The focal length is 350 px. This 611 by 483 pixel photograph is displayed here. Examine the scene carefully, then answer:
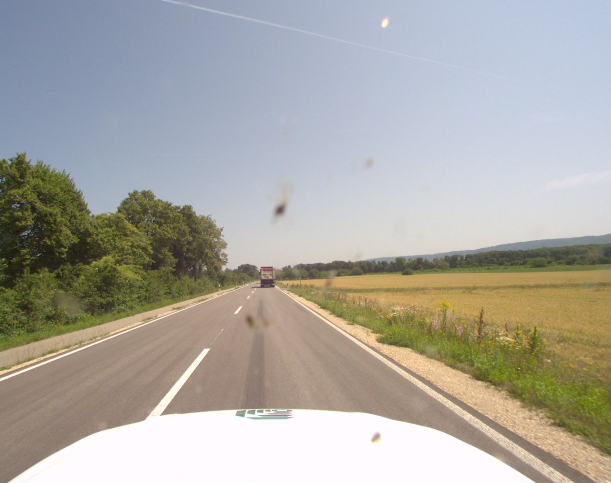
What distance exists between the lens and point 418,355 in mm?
7373

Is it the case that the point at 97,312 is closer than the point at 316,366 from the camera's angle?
No

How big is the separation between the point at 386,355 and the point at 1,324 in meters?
12.5

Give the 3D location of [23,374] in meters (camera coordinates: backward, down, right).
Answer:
(-5.43, 2.33, -5.07)

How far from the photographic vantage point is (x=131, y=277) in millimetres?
20870

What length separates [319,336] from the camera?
9000mm

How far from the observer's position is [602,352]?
28.4ft

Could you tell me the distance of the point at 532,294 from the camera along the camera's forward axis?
29.7m

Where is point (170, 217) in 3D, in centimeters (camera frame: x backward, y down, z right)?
(-4034, -285, -1635)

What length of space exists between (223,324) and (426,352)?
259 inches

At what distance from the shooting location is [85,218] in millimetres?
23062

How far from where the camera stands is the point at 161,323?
500 inches

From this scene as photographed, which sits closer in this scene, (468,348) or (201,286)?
(468,348)

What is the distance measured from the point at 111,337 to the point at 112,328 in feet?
15.2

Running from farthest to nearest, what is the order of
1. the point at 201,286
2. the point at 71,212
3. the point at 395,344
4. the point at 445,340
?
the point at 201,286, the point at 71,212, the point at 395,344, the point at 445,340

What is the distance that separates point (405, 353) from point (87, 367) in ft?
21.0

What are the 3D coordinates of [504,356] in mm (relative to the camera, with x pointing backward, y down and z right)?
(-6687, 2080, 3517)

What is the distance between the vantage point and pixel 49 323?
13557 mm

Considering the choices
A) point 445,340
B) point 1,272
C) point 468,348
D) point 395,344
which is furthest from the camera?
point 1,272

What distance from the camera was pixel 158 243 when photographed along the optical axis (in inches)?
1524

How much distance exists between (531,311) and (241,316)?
13.0m

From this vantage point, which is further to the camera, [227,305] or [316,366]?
[227,305]

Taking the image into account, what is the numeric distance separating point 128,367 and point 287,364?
2942mm
